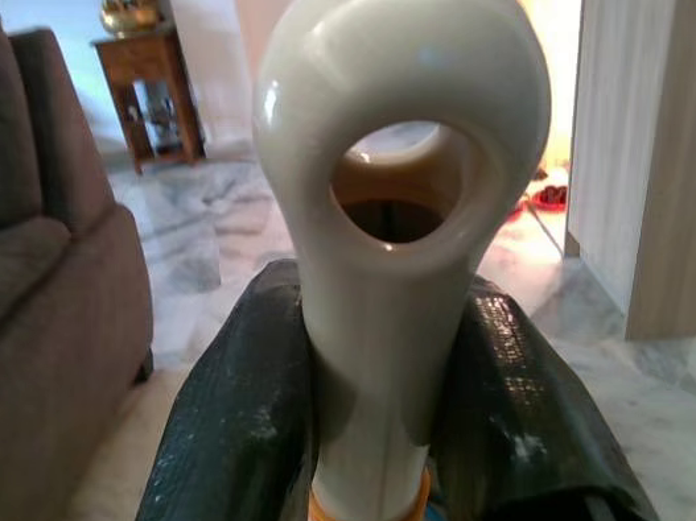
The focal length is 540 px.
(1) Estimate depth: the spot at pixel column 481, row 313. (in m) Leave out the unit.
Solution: 0.08
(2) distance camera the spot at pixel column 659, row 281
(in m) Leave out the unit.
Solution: 1.17
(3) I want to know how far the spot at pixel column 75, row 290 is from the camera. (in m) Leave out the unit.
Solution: 0.95
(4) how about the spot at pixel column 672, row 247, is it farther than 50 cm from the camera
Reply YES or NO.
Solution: YES
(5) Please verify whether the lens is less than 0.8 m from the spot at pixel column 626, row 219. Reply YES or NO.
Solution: NO
